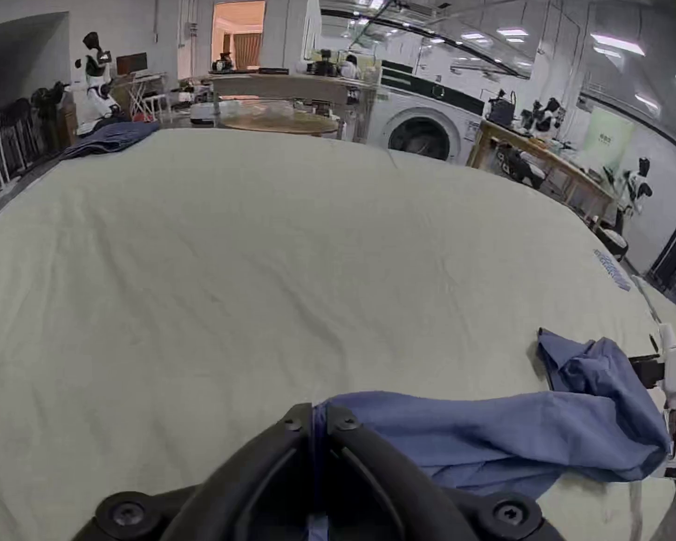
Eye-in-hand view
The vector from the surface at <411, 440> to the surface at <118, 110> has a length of 3.970 metres.
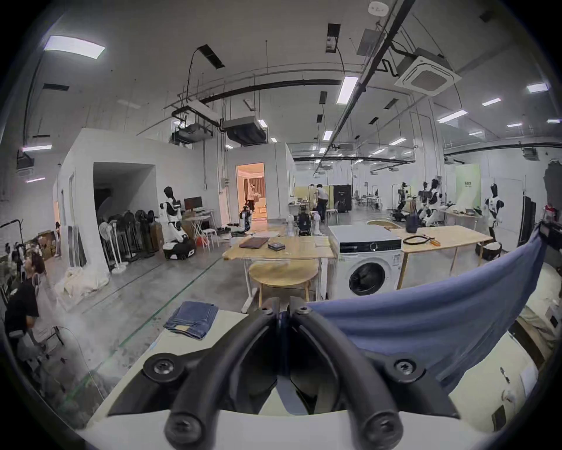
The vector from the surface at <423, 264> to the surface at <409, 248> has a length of 1.805 metres.
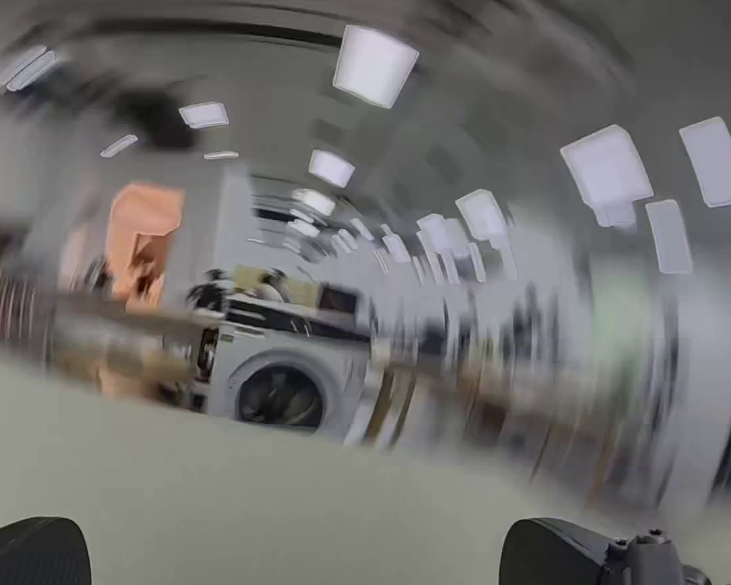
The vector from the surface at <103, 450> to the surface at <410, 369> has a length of 1.273 metres.
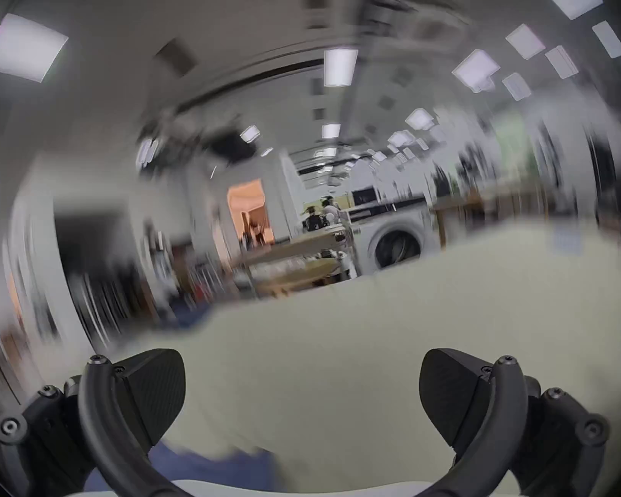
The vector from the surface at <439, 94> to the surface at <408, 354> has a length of 7.816 metres.
